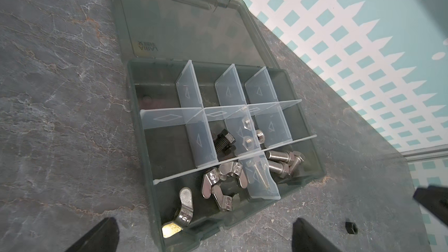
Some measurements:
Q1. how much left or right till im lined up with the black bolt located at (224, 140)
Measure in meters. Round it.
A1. From here, 0.03 m right.

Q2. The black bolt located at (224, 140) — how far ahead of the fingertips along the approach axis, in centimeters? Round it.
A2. The black bolt located at (224, 140): 16 cm.

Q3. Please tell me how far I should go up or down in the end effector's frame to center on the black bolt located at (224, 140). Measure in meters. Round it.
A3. The gripper should go 0.04 m down.

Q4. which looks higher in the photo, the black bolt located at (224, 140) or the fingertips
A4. The black bolt located at (224, 140) is higher in the photo.

